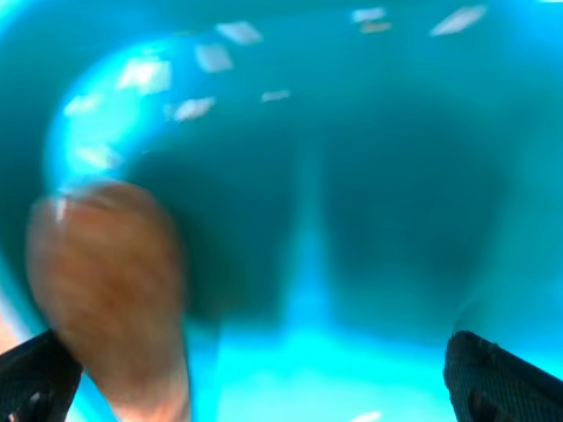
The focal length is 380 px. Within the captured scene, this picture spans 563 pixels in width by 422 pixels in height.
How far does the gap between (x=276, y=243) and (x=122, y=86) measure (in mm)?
47

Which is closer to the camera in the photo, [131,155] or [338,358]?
[131,155]

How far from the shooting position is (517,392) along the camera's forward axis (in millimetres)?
72

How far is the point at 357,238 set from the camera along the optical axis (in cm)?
9.0

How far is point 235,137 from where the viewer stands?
7.8 centimetres

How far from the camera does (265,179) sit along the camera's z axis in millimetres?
83

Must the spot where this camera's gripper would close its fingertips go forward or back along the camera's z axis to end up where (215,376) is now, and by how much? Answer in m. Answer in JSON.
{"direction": "forward", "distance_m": 0.019}

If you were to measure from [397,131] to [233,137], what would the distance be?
0.033 meters

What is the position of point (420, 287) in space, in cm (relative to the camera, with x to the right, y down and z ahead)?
(3.4, 1.9, 9.6)

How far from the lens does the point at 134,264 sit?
0.084 meters

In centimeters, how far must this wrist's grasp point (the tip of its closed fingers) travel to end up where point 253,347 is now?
1.4

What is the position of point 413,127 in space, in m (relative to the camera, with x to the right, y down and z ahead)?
(0.026, -0.017, 0.076)

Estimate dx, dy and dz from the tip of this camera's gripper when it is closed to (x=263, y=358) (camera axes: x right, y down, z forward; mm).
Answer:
(0, 9, 15)

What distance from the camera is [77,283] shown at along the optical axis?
0.081 meters

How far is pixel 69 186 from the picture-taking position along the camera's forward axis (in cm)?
8.1

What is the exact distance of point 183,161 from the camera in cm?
8.1

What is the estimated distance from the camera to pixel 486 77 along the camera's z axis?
0.234 feet

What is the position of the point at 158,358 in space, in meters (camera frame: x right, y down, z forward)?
(-0.031, 0.037, 0.095)

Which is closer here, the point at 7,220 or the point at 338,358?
the point at 7,220

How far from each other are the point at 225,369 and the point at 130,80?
0.084 m

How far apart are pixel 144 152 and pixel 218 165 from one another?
1.6 cm

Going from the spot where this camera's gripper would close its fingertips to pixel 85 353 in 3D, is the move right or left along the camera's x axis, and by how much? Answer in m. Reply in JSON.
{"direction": "left", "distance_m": 0.041}
